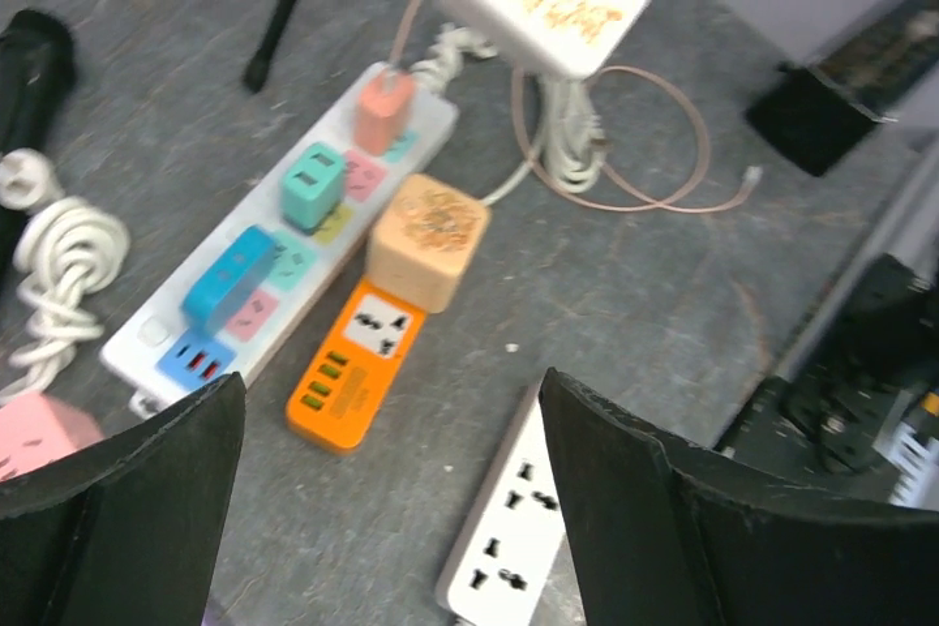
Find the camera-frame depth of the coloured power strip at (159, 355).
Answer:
It's 0.333 m away.
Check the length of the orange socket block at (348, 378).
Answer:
Around 0.104 m long.
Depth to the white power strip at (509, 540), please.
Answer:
It's 0.328 m away.
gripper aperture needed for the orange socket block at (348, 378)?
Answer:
That'd be about 0.049 m.
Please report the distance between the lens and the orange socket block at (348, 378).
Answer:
It's roughly 0.346 m from the lens.
